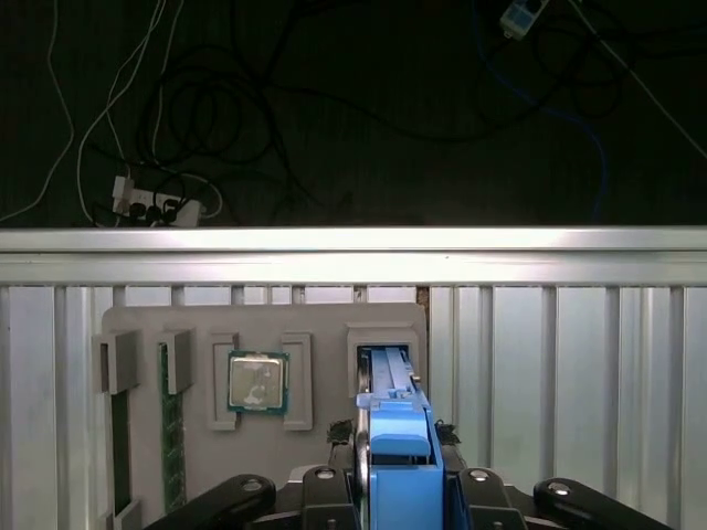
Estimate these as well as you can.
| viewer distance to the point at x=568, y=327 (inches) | 10.9 |
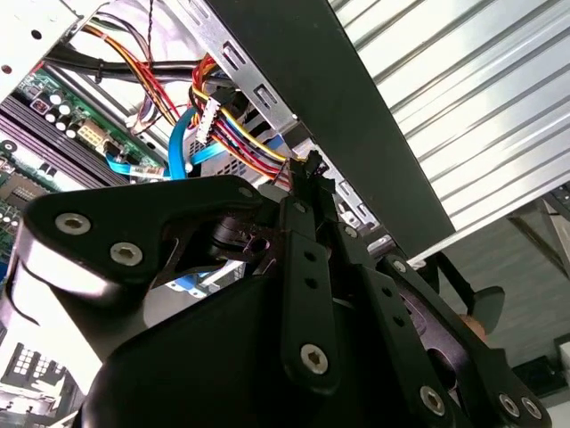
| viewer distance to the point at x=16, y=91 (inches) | 11.0 |
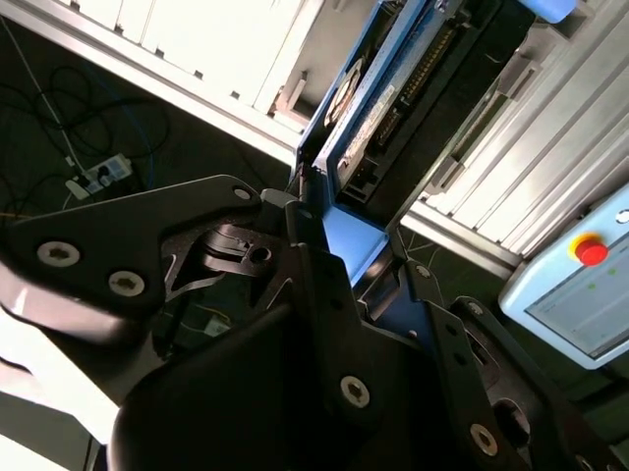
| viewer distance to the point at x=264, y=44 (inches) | 14.5 |
